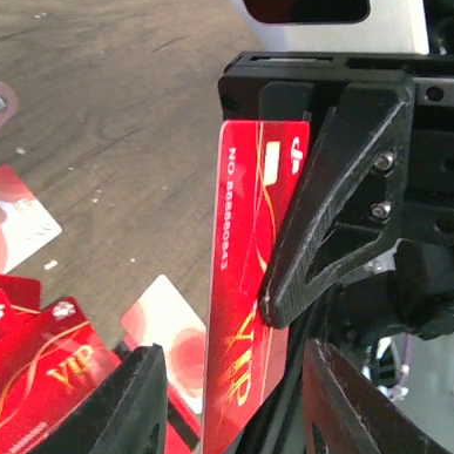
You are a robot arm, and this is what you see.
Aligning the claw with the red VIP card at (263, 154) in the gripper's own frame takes 0.7 centimeters right and 3.5 centimeters up.
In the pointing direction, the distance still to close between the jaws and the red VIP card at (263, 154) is 3.7 centimeters.
